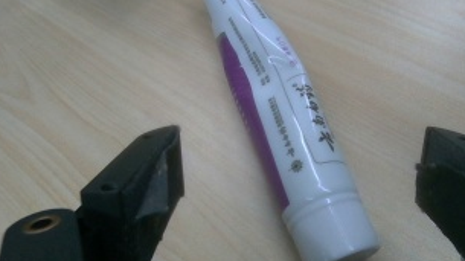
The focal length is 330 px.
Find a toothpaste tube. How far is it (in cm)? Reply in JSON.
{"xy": [333, 234], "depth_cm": 11.1}
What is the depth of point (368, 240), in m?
0.11
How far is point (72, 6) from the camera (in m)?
0.24
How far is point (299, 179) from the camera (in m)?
0.12
